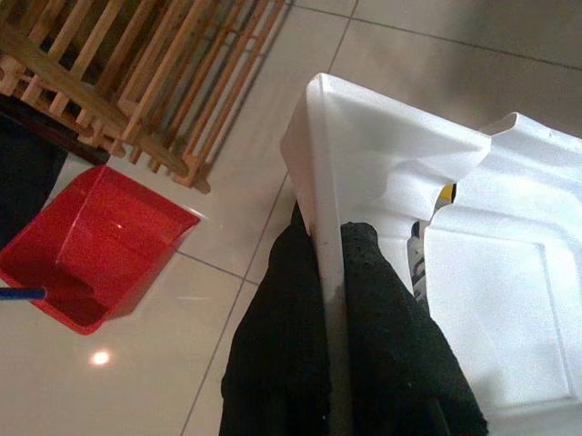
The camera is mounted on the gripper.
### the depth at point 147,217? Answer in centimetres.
70.6 cm

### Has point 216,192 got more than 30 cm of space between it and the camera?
Yes

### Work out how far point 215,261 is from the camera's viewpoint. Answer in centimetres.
68.5 cm

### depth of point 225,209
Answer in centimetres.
69.9 cm

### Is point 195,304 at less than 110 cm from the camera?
Yes

